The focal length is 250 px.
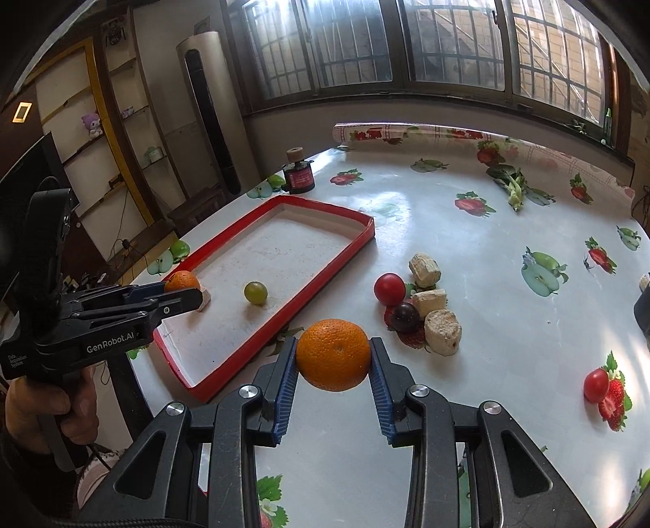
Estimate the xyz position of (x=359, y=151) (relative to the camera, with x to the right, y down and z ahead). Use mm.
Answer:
(78, -354, 624)

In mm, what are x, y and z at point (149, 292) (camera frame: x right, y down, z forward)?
(-161, 11, 179)

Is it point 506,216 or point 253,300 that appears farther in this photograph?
point 506,216

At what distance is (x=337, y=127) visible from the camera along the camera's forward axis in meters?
0.58

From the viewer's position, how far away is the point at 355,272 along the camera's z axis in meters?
0.30

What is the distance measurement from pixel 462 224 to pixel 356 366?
1.036 ft

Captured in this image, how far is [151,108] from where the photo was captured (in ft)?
3.87

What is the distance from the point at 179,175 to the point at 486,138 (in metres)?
2.09

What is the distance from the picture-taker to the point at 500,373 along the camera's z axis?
0.573ft

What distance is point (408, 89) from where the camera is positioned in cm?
108.7

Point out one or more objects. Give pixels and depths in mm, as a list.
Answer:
- glossy table [508, 325]: 205 mm

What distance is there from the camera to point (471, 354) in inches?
7.71

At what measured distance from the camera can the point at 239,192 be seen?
6.295ft

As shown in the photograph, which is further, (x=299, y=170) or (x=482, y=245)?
(x=299, y=170)

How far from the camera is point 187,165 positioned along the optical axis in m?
1.69

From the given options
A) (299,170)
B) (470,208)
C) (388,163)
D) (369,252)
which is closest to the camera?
(369,252)

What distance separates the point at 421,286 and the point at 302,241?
18.1 cm

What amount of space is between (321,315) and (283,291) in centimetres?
6.1
